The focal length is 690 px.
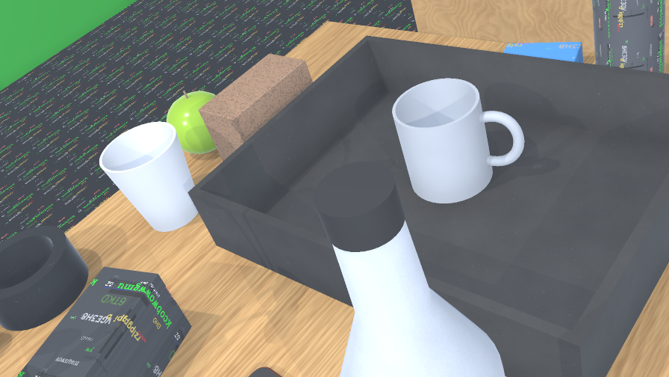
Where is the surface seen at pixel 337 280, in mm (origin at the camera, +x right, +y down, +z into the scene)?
(3, 78, 592)

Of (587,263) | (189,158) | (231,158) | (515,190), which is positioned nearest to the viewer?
(587,263)

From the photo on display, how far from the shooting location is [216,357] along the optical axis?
1.993ft

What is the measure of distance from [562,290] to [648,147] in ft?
0.628

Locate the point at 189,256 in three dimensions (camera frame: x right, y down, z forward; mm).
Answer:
(-152, 71, 725)

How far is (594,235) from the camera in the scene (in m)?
0.589

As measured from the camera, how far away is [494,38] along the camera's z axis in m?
1.161

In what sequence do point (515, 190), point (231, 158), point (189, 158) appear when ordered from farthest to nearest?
point (189, 158) > point (231, 158) > point (515, 190)

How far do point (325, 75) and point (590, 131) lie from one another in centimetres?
29.0

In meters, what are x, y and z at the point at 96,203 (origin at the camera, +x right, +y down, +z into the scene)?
(-0.901, 0.055, 2.620)

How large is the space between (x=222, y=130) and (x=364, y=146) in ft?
0.524

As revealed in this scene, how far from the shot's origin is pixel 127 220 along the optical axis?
0.807 m

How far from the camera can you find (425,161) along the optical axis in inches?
25.41

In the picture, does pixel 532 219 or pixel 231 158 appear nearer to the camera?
pixel 532 219

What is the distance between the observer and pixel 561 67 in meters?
0.669

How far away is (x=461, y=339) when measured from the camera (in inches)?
11.27

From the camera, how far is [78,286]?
0.727 metres

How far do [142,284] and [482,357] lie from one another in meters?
0.376

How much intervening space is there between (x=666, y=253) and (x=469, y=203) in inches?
7.22

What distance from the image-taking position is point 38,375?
0.544m

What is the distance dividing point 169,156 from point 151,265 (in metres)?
0.117

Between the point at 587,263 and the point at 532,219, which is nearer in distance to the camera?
the point at 587,263
